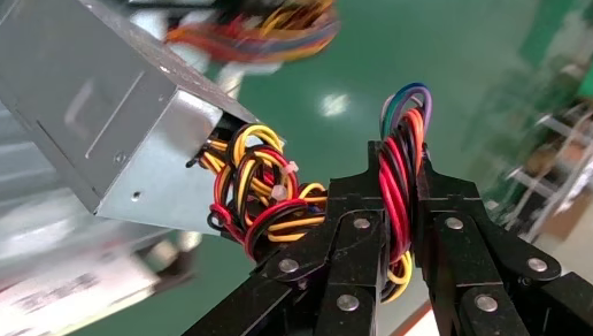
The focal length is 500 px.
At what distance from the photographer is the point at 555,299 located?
89 millimetres

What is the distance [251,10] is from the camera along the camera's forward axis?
1.545 feet

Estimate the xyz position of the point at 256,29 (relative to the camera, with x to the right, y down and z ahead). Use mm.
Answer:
(-35, -130, 475)

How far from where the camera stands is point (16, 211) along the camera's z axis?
1.994 ft

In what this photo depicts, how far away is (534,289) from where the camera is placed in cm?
9.3

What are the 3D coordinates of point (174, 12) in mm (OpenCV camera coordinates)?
(-101, -131, 434)

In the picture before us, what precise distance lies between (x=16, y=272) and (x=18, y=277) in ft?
0.05

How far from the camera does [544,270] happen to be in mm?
96

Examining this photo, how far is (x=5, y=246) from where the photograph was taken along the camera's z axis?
628 mm

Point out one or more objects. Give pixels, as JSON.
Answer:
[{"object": "power supply", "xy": [95, 120]}]

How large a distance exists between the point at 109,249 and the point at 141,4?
43.6cm

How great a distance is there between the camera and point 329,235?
0.12m

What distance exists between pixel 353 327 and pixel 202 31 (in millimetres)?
393

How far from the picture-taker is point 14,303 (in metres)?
0.66
